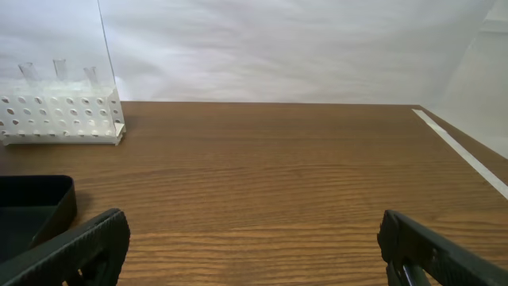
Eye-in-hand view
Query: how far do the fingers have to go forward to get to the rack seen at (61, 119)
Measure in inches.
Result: Roughly 10.8 inches
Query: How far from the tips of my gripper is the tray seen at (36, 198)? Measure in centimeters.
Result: Roughly 33.6 centimeters
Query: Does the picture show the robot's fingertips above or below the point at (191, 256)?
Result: Above
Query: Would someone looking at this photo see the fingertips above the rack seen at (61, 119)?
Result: No
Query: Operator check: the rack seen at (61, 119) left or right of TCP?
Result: Left
